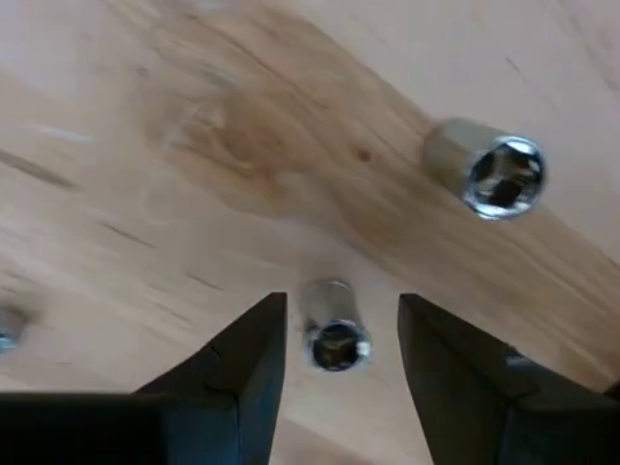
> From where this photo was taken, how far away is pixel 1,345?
About 4.3 inches.
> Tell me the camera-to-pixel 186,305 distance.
About 4.5 inches.
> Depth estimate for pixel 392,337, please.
About 4.9 inches.
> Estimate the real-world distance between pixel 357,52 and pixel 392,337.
About 3.1 inches.
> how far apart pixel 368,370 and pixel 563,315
About 2.4 inches.
